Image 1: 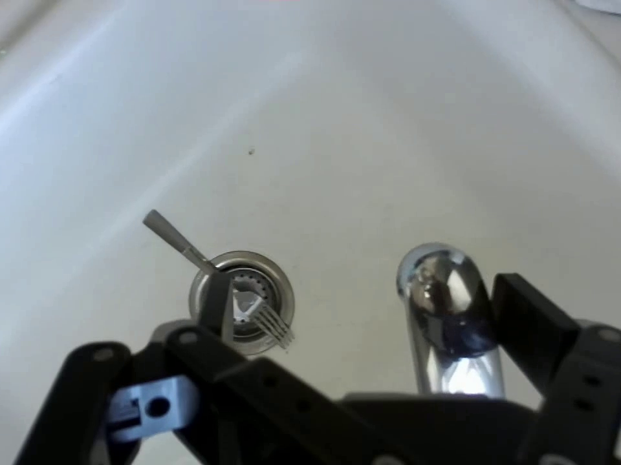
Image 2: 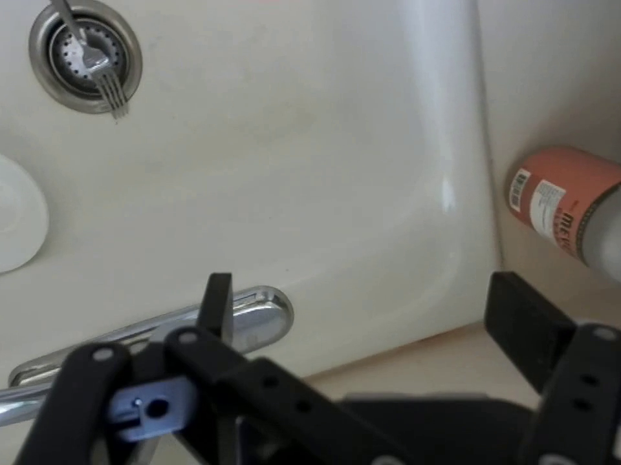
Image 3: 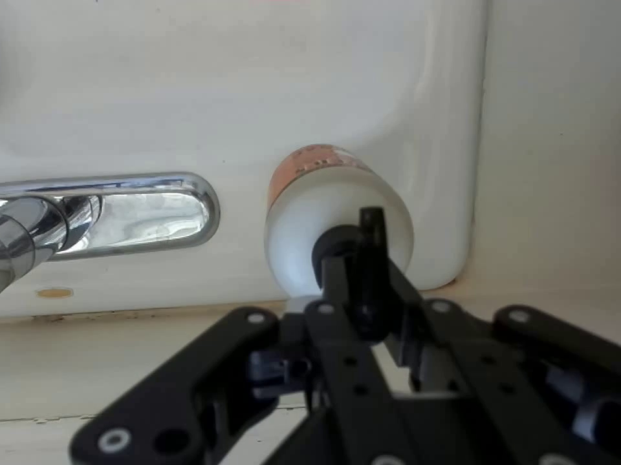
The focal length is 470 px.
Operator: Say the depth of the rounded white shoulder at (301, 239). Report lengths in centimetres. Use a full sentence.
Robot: The distance between the lens and the rounded white shoulder at (301, 239) is 19.3 cm.
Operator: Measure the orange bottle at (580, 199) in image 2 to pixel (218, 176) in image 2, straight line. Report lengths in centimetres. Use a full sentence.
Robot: The vector from the orange bottle at (580, 199) in image 2 to pixel (218, 176) in image 2 has a length of 36.4 cm.
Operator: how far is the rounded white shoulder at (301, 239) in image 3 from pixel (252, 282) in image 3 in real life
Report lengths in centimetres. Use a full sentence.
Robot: Measured in 3D, the distance from pixel (252, 282) in image 3 to the rounded white shoulder at (301, 239) in image 3 is 17.6 cm.
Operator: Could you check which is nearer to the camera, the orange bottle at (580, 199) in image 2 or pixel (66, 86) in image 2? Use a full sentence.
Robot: Comparing the orange bottle at (580, 199) in image 2 and pixel (66, 86) in image 2, the smaller distance from the camera belongs to the orange bottle at (580, 199) in image 2.
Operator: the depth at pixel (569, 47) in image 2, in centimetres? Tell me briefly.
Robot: The depth of pixel (569, 47) in image 2 is 36.6 cm.
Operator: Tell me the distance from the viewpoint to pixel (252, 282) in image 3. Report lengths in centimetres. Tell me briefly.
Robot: Pixel (252, 282) in image 3 sits 36.1 cm from the camera.
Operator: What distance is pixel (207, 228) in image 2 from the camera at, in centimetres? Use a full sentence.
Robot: The photo places pixel (207, 228) in image 2 at a depth of 56.3 cm.
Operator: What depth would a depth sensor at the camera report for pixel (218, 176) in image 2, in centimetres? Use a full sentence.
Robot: Pixel (218, 176) in image 2 has a depth from the camera of 54.7 cm.
